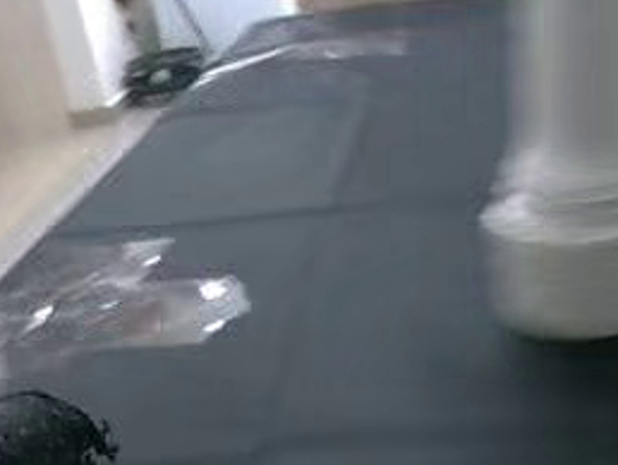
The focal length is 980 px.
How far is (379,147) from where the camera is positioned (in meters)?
0.523

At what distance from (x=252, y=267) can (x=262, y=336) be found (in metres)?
0.066

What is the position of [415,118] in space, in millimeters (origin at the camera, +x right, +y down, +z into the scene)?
(60, -64, 562)

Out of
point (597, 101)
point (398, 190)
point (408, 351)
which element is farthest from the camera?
point (398, 190)

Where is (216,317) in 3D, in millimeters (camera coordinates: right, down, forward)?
(-34, 31, 355)

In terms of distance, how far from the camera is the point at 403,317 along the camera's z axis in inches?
13.07

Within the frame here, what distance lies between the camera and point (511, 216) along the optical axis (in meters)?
0.285

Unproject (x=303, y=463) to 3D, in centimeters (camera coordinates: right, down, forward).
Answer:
(-0.2, 6.1, 25.5)

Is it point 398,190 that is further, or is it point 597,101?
point 398,190

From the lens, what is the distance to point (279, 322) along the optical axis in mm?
343

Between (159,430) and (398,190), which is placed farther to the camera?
(398,190)

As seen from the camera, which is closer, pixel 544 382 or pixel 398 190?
pixel 544 382

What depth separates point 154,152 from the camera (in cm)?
58.6

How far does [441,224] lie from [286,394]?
0.141 meters

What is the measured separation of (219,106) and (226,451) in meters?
0.435

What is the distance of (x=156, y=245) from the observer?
1.427 ft

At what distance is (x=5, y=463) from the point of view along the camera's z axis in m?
0.079

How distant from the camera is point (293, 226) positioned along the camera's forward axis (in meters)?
0.431

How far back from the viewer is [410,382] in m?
0.288

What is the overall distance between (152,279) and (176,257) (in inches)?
0.80

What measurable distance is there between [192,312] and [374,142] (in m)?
0.206

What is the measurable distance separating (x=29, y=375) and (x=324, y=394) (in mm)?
109

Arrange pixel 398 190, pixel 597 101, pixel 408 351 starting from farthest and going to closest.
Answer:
1. pixel 398 190
2. pixel 408 351
3. pixel 597 101
